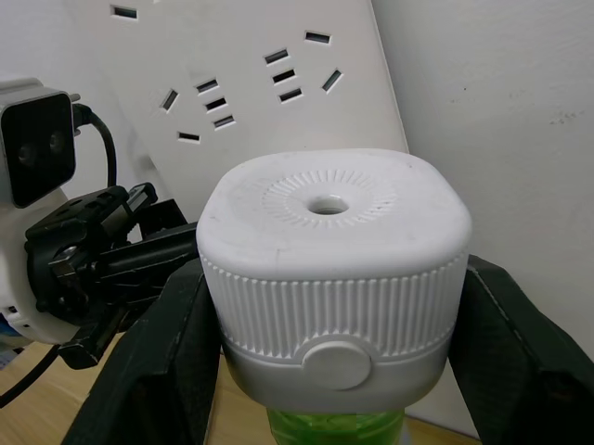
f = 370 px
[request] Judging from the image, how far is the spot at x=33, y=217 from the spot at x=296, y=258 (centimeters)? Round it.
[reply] 13 centimeters.
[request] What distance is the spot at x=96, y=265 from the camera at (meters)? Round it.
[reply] 0.13 meters.
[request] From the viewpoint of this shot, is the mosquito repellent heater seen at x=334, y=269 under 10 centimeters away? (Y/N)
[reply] Y.
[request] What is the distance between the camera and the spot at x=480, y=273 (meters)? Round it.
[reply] 0.08 meters.
